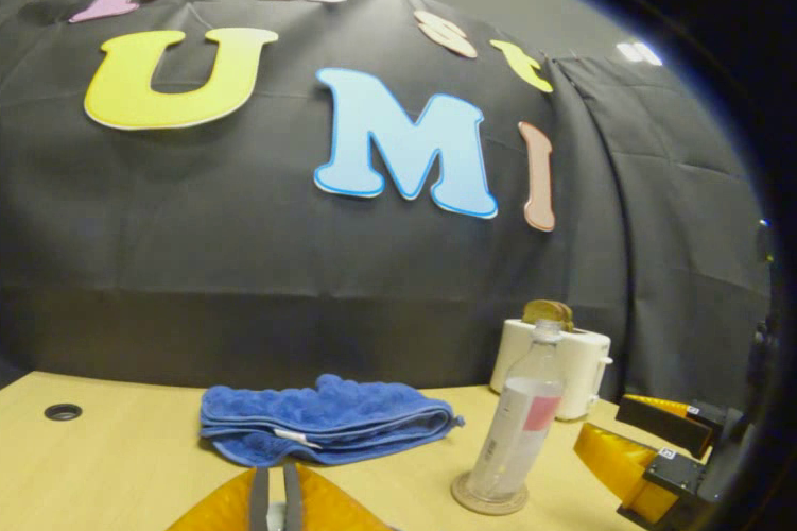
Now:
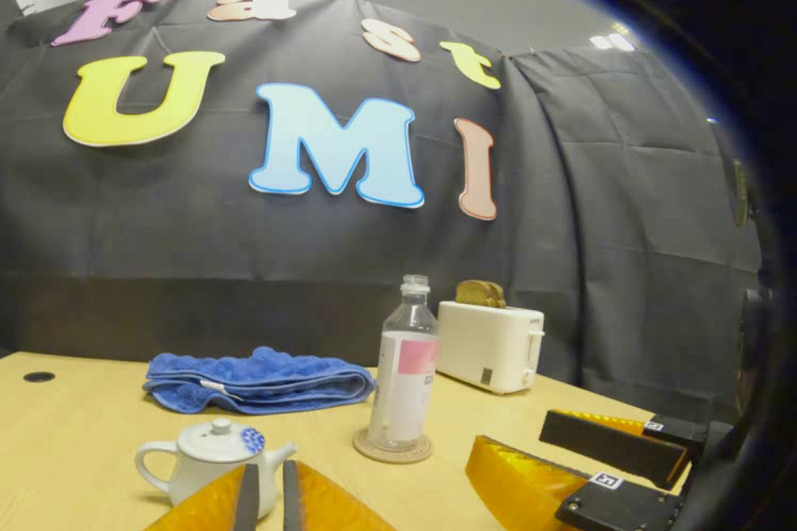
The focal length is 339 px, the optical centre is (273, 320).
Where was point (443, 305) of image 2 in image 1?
[507, 324]
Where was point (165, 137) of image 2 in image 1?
[213, 121]
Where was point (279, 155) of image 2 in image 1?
[347, 150]
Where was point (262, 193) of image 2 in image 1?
[330, 194]
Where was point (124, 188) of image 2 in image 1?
[162, 181]
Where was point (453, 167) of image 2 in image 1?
[519, 174]
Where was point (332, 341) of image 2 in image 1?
[401, 366]
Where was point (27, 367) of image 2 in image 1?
[48, 397]
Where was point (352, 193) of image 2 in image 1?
[427, 199]
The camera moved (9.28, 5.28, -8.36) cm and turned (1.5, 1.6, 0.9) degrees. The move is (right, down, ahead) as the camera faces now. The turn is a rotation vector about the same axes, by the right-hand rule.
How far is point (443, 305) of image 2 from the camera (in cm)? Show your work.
Same point in image 1: (507, 324)
Lens distortion: too large to triangulate
Depth by eye ≈ 63.5 cm
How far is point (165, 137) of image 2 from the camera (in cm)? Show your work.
Same point in image 1: (213, 121)
Lens distortion: too large to triangulate
Depth by eye ≈ 55.6 cm
